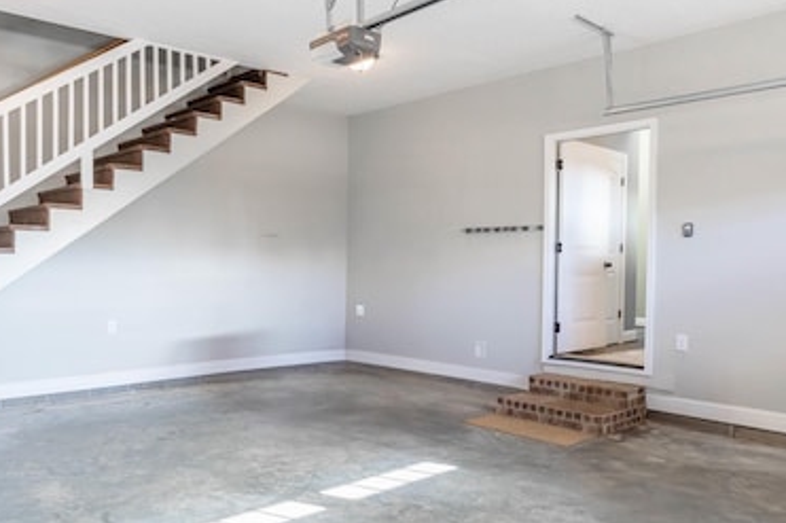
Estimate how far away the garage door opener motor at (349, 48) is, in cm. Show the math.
Edge pixels: (310, 42), (379, 59)
Physical size ≈ 39.7 cm
Size in the image = √((379 − 310)² + (59 − 42)²) = 71 px
Focal length ≈ 650 px
Depth = focal length × physical size ÷ size in the image = 650 × 39.7 ÷ 71 = 363.5 cm
